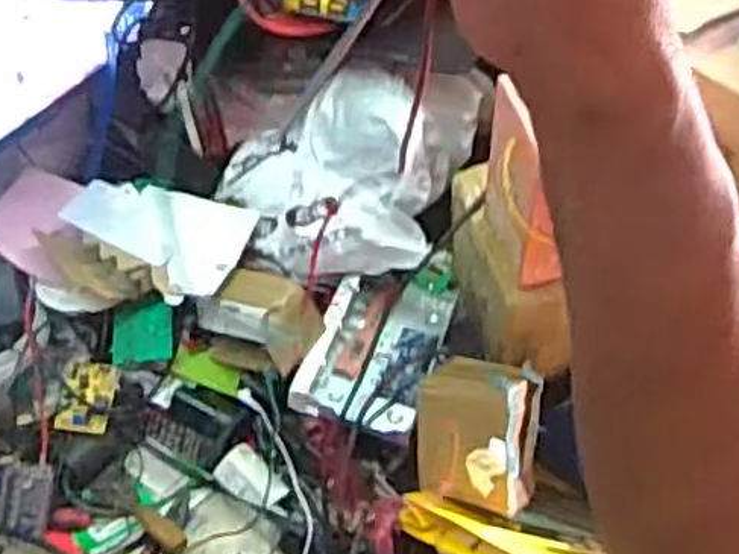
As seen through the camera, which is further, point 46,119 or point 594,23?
point 46,119

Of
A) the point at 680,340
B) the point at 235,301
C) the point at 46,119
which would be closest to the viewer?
the point at 680,340

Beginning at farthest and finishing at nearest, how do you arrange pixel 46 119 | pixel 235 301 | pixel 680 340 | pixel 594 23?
pixel 46 119
pixel 235 301
pixel 680 340
pixel 594 23

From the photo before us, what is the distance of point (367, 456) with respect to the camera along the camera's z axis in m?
1.085

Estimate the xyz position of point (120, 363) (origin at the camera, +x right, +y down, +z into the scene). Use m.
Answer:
(-0.295, 0.102, 1.119)

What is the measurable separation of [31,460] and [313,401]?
33.5 centimetres

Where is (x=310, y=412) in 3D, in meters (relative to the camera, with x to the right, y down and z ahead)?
(-0.065, 0.146, 1.028)

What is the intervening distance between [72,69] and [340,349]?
0.480m

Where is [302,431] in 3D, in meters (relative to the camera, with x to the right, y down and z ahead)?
(-0.075, 0.171, 1.048)

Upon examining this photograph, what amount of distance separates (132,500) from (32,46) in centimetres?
53.8

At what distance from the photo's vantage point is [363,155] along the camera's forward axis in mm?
1102

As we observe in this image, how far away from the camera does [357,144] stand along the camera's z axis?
1.107 metres

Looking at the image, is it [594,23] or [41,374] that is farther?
[41,374]

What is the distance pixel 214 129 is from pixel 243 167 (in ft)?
0.192

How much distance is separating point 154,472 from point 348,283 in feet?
1.031

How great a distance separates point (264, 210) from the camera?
3.717 ft

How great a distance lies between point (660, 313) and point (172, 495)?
2.826 ft

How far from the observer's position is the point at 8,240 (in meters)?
1.082

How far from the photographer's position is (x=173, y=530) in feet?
3.408

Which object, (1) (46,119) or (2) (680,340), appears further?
(1) (46,119)

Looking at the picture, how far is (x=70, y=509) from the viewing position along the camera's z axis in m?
1.056

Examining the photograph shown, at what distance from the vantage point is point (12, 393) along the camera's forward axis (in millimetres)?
1082

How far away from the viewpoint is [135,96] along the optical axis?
3.848ft
